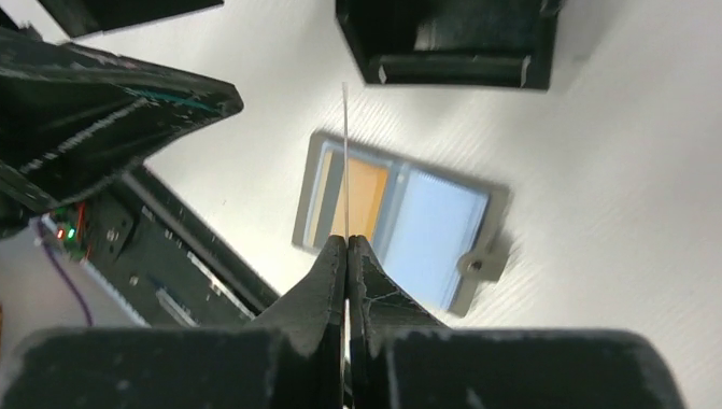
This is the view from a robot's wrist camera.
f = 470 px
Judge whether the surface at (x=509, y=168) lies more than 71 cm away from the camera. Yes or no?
no
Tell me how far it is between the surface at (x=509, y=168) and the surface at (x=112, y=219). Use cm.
39.8 cm
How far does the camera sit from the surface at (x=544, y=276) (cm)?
33.7 cm
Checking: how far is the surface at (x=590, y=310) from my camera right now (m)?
0.331 m
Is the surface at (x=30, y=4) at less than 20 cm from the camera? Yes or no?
no
